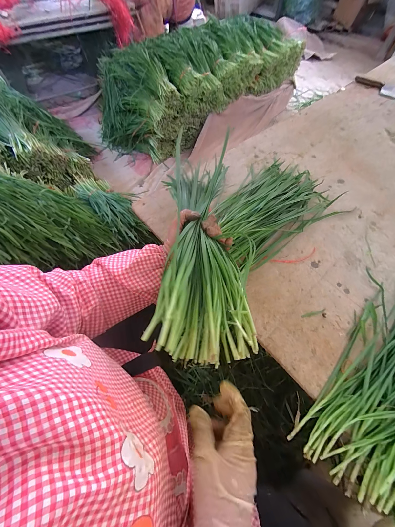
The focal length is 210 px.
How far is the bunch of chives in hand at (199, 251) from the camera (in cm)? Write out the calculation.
Opposite edges: (226, 136), (189, 362)
Actual span ≈ 38.1 cm
Apparent span = √((226 − 189)² + (362 − 136)²) = 229 px
Depth = focal length × actual span ÷ apparent span = 210 × 38.1 ÷ 229 = 34.9 cm
